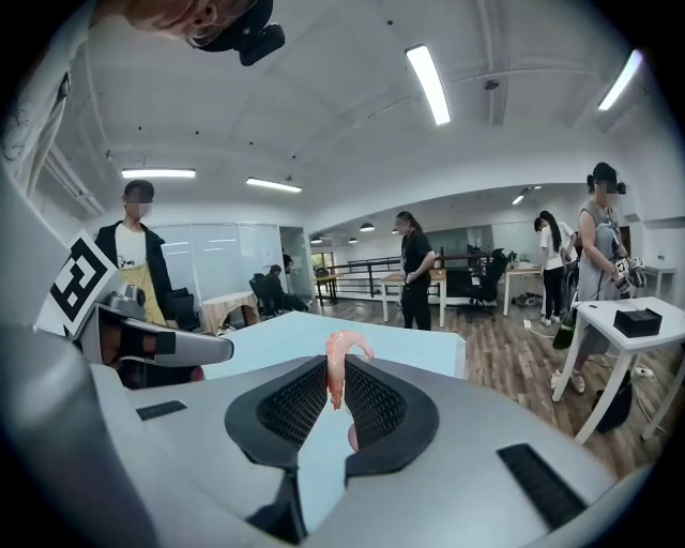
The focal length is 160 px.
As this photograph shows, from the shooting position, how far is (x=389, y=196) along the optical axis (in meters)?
3.082

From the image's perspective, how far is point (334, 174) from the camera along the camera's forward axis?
372.5 centimetres

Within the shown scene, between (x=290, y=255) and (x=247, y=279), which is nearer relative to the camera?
(x=247, y=279)

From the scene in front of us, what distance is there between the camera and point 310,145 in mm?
2699

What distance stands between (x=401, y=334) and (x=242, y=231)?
372.6 cm

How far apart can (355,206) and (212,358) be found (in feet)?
12.701

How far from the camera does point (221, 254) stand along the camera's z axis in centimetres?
286.3

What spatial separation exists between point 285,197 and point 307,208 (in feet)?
2.435

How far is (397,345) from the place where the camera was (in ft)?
2.071

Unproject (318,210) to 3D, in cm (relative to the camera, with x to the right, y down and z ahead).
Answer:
(-62.8, -177.7, 427.2)

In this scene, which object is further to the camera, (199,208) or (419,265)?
(199,208)

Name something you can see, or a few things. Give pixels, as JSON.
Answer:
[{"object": "pink curled shrimp", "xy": [340, 362]}]

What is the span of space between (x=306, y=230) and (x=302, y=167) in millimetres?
1741

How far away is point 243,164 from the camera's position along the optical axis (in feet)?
8.798

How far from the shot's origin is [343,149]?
9.563ft

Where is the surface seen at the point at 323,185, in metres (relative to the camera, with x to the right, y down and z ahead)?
(-0.465, -2.380, 4.000)

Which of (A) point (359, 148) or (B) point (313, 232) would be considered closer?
(A) point (359, 148)

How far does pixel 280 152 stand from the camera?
8.984ft
